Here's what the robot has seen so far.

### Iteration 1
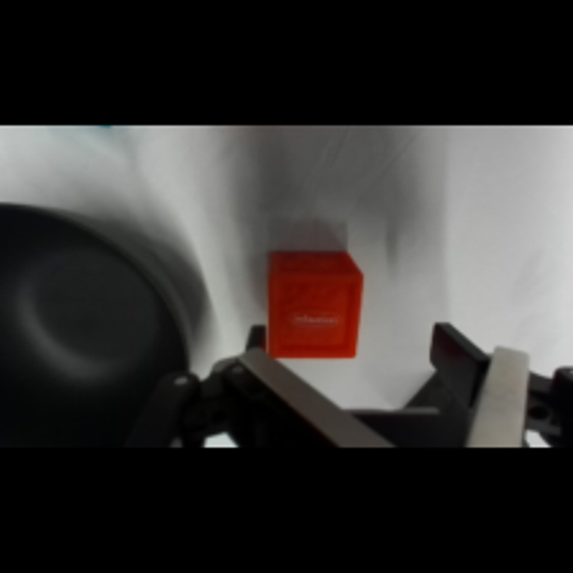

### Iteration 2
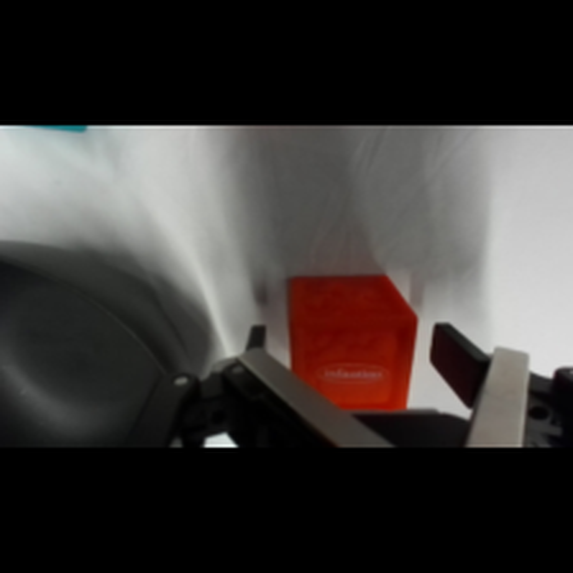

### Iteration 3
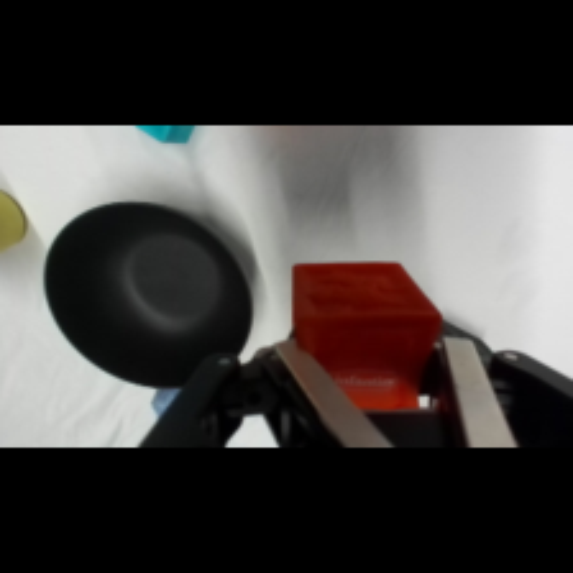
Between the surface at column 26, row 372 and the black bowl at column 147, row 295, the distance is 19.3 cm.
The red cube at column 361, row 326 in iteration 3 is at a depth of 11.0 cm.
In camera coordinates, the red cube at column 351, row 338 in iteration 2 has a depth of 13.9 cm.
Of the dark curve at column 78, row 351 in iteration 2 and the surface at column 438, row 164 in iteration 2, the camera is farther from the dark curve at column 78, row 351 in iteration 2.
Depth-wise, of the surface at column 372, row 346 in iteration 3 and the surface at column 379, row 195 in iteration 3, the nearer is the surface at column 372, row 346 in iteration 3.
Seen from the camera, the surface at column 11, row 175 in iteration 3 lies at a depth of 28.4 cm.
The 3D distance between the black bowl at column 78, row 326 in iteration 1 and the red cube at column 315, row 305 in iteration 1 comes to 18.8 cm.
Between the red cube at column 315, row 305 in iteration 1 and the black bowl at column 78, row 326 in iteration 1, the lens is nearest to the red cube.
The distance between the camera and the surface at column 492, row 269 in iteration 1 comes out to 23.3 cm.
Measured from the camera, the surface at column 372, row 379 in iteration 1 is 26.4 cm away.
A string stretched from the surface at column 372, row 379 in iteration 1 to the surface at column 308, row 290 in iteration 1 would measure 12.6 cm.
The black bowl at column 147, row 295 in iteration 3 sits 32.5 cm from the camera.
